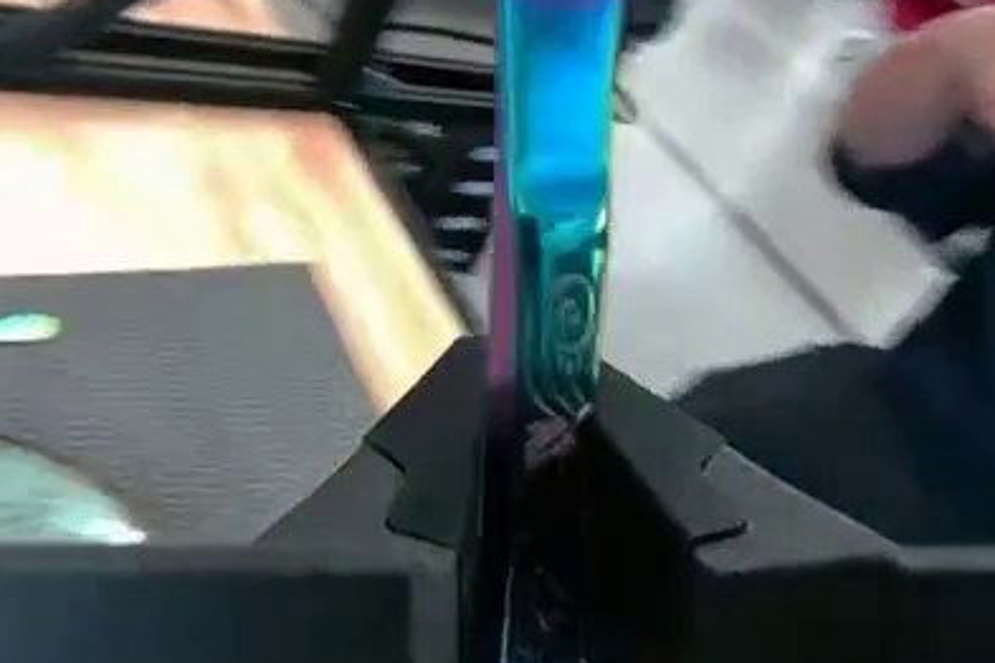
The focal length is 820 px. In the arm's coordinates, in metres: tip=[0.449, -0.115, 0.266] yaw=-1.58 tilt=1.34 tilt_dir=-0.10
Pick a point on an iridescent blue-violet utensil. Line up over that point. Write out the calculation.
Iridescent blue-violet utensil: at (553, 49)
Going straight down, the gripper lands: below the picture
Offset right in the picture ≈ -0.018 m
Offset up in the picture ≈ -0.013 m, ignoring height (the point only appears above the landing spot because of the viewpoint)
Picture right, in the arm's axes = (cos(yaw), sin(yaw)) = (cos(-1.58), sin(-1.58)) = (-0.009, -1.000)
Picture up, in the arm's axes = (-sin(yaw), cos(yaw)) = (1.000, -0.009)
Move = offset right * picture right + offset up * picture up = -0.018 * (-0.009, -1.000) + (-0.013) * (1.000, -0.009) = (-0.013, 0.018) m
New position = tip + move = (0.449, -0.115) + (-0.013, 0.018) = (0.436, -0.097) m
Distance to move = sqrt((-0.013)^2 + 0.018^2) = 0.022 m
Lined up already (within 0.02 m)? 0.022 >= 0.02, so no
